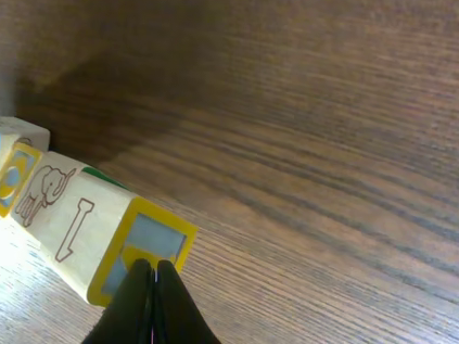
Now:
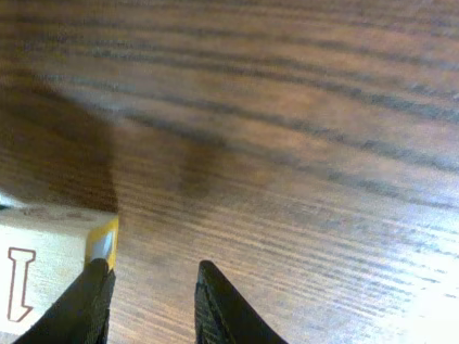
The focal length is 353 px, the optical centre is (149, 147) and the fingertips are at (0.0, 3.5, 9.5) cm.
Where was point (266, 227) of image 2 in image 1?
[321, 294]
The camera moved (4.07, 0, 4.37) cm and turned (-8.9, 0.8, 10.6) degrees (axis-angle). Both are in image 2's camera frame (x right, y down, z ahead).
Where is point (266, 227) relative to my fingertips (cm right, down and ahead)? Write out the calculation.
Match in image 1: (321, 294)
Lens distortion: small
With the camera's turn undone = (321, 294) rotated by (8.9, -0.8, -10.6) degrees = (326, 201)
Disparity in x = 326 - 266 = 60 px
Pixels from centre = 326 - 149 = 177 px
Depth = (focal length * move right - pixels from centre * move ahead) / disparity = (353 * 4.07 - 177 * 4.37) / 60 = (1436.71 - 773.49) / 60 = 663.22 / 60 = 11.1 cm
Right of the camera = (x - centre x) * depth / focal length = (266 - 149) * 11.1 / 353 = 3.7 cm
Down from the camera = (y - centre y) * depth / focal length = (227 - 147) * 11.1 / 353 = 2.5 cm
From the fingertips = (right, down, depth) - fingertips = (3.7, 2.5, 11.1) - (0.0, 3.5, 9.5) = (3.7, -1.0, 1.6) cm
Is that point where the fingertips would close? no
